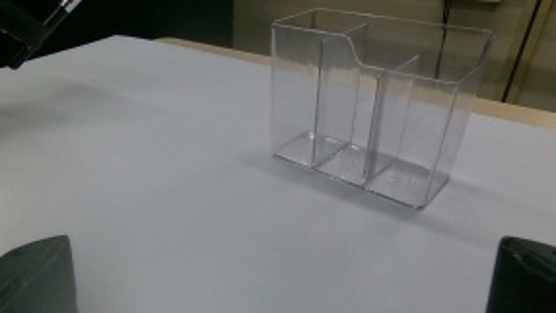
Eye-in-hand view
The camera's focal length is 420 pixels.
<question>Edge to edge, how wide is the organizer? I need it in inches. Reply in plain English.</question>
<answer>The organizer measures 5in across.</answer>
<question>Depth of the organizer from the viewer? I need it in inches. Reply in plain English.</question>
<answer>From where the picture was taken, the organizer is about 10in away.</answer>
